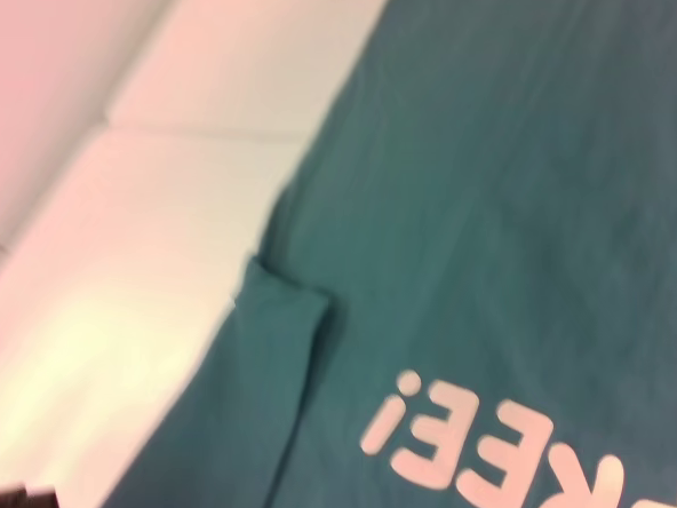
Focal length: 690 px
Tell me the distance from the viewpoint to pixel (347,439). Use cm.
40 centimetres
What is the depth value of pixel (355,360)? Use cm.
42 centimetres
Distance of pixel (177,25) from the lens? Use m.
0.83 metres
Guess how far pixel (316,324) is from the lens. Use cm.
46 centimetres
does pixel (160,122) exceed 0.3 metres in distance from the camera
yes
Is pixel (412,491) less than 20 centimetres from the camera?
no
